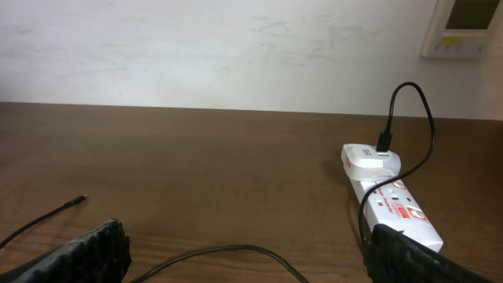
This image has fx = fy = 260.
How far forward along the tool axis does the white plug block at (391, 209) sit relative to the gripper's fingertips in inches? -> 6.8 inches
On which side, left or right, of the fingers is the white plug block at (391, 209)? -> right
